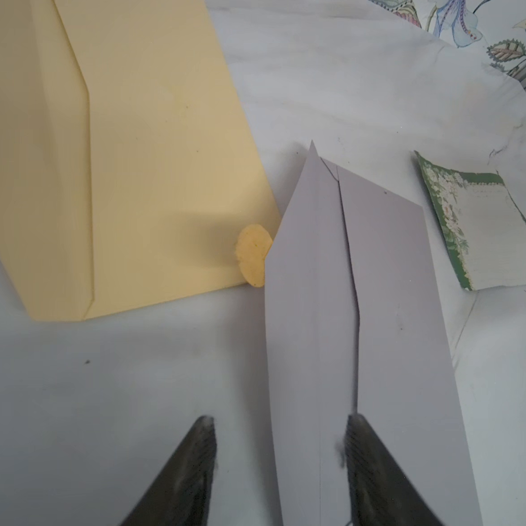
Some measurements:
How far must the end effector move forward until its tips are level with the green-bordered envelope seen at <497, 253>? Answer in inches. 8.1 in
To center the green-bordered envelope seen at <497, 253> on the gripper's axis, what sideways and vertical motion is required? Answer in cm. right 21.1 cm, down 3.8 cm
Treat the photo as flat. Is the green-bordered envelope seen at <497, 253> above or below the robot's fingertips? above
